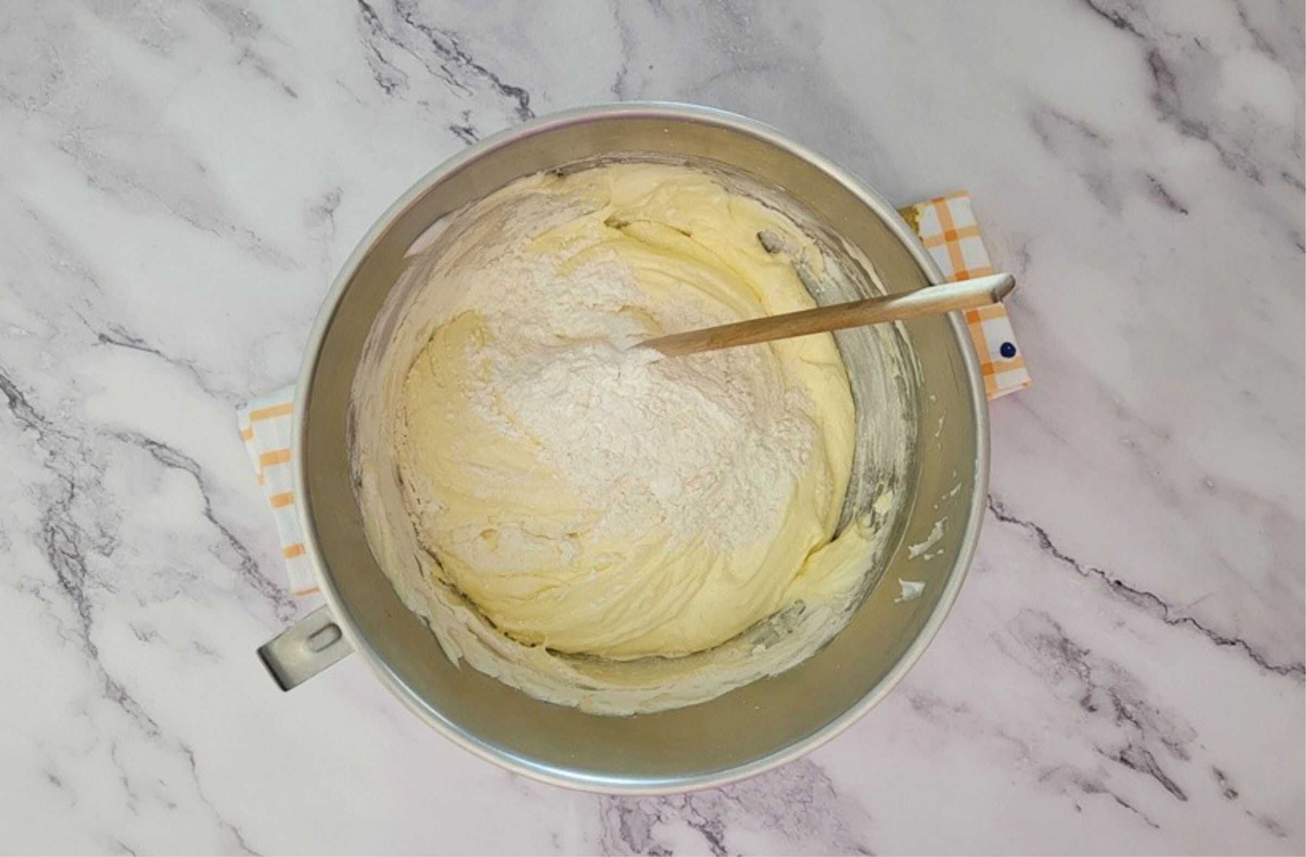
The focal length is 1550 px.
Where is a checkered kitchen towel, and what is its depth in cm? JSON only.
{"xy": [922, 217], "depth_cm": 64.6}
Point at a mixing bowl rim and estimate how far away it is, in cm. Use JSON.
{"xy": [579, 776], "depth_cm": 52.7}
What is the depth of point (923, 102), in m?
0.662
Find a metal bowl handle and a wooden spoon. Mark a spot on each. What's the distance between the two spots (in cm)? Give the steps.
Metal bowl handle: pixel (305, 648), depth ≈ 52.2 cm
Wooden spoon: pixel (841, 316), depth ≈ 48.9 cm
Difference across the image ≈ 20.8 cm
Depth difference = 52.2 − 48.9 = 3.3 cm
Straight-line distance = √(difference across the image² + depth difference²) = √(20.8² + 3.3²) = 21.1 cm
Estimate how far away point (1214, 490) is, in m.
0.675
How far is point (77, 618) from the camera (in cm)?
65.5
